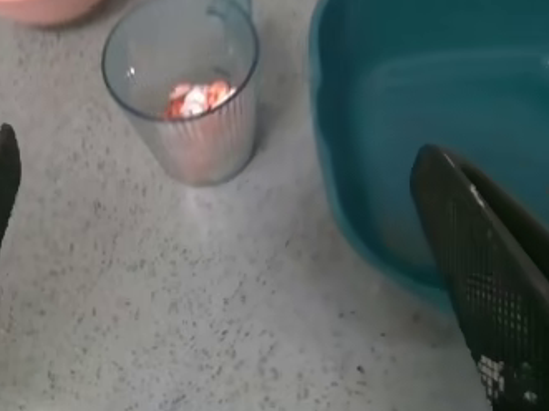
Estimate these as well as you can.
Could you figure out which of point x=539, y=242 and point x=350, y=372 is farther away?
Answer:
point x=350, y=372
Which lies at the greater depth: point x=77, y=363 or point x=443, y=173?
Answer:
point x=77, y=363
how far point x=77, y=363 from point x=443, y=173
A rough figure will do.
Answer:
11 inches
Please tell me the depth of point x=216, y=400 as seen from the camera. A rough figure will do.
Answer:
13 inches
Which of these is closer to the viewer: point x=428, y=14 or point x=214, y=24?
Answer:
point x=214, y=24
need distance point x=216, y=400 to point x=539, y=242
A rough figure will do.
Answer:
10 inches
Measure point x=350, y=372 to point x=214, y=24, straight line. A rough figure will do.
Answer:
8 inches
